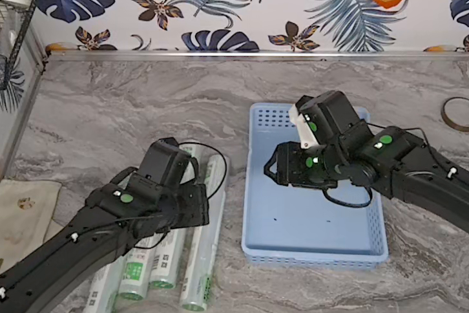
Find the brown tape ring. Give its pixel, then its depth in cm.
(454, 124), 110.2 cm
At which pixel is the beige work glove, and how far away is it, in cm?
(19, 211), 96.6 cm
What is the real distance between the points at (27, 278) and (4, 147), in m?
0.728
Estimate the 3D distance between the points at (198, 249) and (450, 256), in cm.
47.5
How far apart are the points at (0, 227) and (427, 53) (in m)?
1.090
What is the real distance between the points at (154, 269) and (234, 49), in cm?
62.9
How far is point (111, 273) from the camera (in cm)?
84.6
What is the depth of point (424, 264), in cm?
90.1
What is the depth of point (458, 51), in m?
1.284
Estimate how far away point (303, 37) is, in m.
1.242
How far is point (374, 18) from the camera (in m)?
1.193
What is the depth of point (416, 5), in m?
1.151
